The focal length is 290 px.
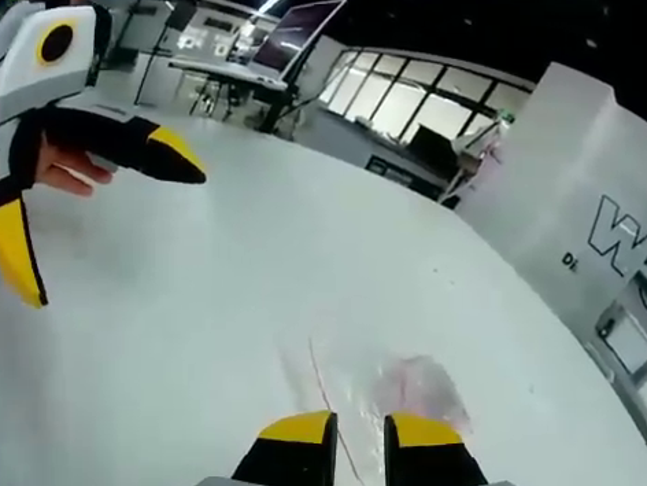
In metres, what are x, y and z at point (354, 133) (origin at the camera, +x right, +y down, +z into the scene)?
(0.262, -1.005, 2.523)

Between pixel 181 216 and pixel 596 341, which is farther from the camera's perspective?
pixel 596 341

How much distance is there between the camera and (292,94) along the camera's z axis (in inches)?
27.42

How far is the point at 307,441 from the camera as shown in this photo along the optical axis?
73 millimetres

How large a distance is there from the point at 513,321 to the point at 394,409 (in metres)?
0.39

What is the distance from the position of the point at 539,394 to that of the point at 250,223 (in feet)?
1.39

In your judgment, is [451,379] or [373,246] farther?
[373,246]

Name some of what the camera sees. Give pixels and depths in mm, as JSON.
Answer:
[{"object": "laptop", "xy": [288, 43], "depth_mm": 586}, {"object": "white table", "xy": [172, 350], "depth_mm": 145}, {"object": "bag", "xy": [425, 386], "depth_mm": 201}]

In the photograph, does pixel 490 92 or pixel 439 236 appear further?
pixel 490 92

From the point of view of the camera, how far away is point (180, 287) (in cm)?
18.8

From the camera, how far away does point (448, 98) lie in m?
3.91

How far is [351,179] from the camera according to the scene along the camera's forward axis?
68.7 centimetres

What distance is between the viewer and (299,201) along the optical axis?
1.368 feet

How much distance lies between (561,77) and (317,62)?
4.17 metres

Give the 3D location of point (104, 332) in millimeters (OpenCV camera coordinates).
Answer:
(-131, 46, 129)

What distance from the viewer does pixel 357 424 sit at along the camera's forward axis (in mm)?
155

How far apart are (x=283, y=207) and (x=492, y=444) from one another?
352 mm

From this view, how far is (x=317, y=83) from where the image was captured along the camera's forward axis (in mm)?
4988
